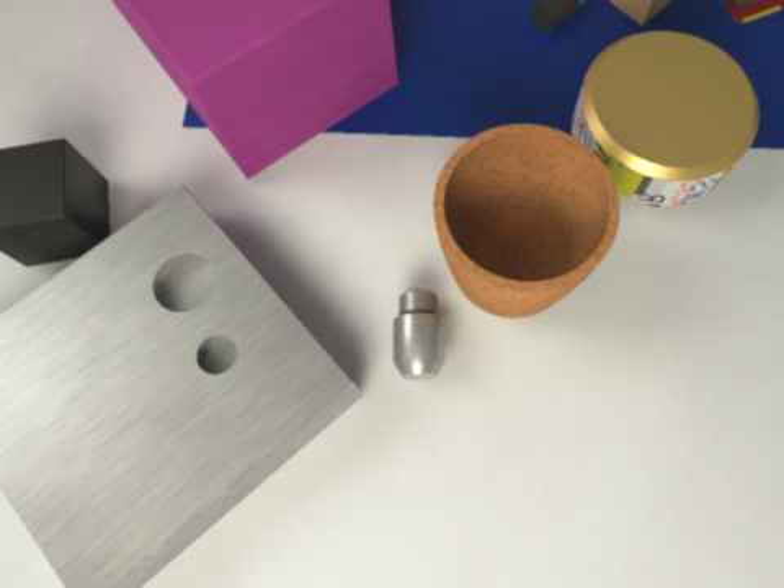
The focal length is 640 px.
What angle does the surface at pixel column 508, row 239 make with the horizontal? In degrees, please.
about 0 degrees
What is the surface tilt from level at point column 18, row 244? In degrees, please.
about 90 degrees
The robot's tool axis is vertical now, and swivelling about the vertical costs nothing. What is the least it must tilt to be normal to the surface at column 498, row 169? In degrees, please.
about 83 degrees
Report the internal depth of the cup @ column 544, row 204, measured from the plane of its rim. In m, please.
about 0.053 m
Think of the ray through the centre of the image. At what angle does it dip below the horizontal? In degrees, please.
about 70 degrees
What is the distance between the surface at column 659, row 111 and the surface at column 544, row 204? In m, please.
about 0.068 m
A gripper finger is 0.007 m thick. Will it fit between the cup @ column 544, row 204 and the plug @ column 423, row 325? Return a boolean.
true
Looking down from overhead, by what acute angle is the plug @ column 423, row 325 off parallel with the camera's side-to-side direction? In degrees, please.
about 90 degrees
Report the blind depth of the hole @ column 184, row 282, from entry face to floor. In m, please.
about 0.009 m
